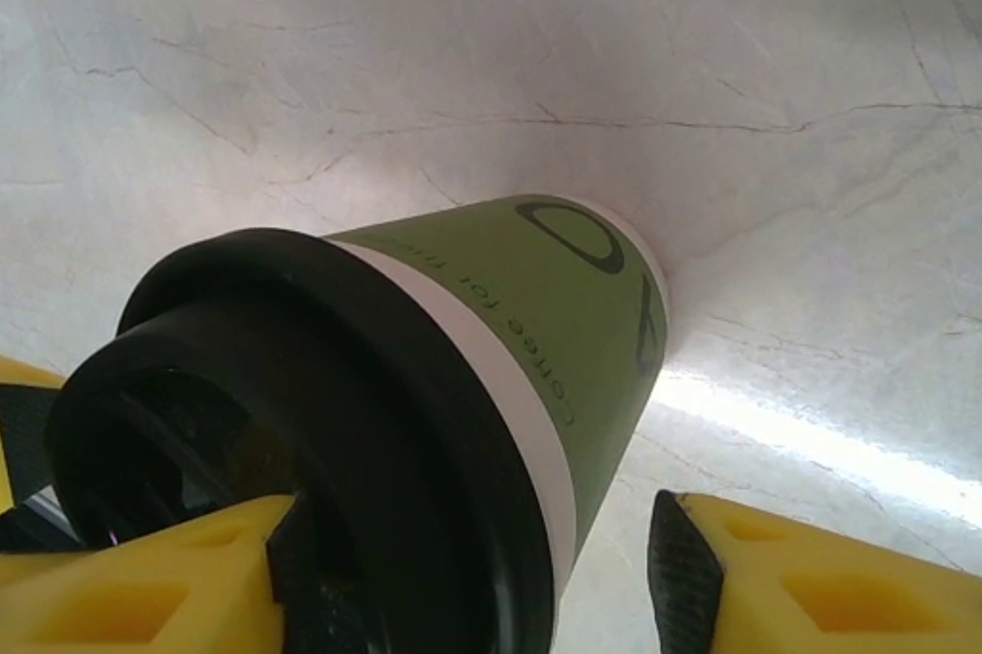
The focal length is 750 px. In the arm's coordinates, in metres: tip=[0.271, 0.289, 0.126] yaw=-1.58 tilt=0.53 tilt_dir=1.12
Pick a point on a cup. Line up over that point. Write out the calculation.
Cup: at (536, 305)
Spot straight below the gripper: (486, 526)
Gap right in the picture: about -0.009 m, after correcting for the viewing angle (in raw pixels, the point is right of the landing spot)
Gap up in the picture: about 0.018 m
Picture right, in the arm's axes = (cos(yaw), sin(yaw)) = (cos(-1.58), sin(-1.58)) = (-0.009, -1.000)
Picture up, in the arm's axes = (-sin(yaw), cos(yaw)) = (1.000, -0.009)
Move = gap right * picture right + gap up * picture up = -0.009 * (-0.009, -1.000) + 0.018 * (1.000, -0.009) = (0.018, 0.009) m
New position = tip + move = (0.271, 0.289) + (0.018, 0.009) = (0.289, 0.298) m
Length of the move = sqrt(0.018^2 + 0.009^2) = 0.02012 m
Already lined up (within 0.02 m)? 0.02012 >= 0.02, so no
